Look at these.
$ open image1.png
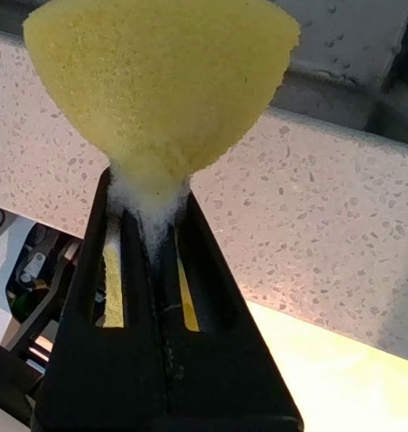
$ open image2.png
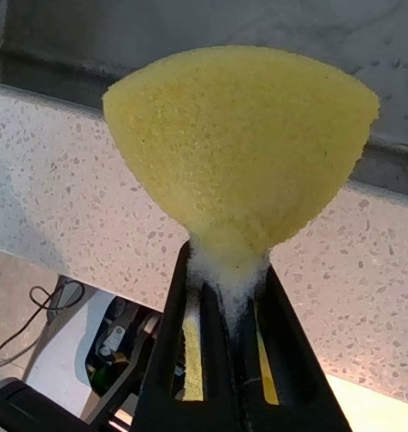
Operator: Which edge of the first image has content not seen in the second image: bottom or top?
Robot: Bottom.
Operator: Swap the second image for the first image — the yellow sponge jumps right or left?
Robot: Left.
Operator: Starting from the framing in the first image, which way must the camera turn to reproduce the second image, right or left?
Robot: Left.
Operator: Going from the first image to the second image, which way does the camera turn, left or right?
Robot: Left.
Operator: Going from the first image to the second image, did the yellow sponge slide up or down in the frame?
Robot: Down.
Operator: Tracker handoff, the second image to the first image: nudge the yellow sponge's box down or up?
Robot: Up.
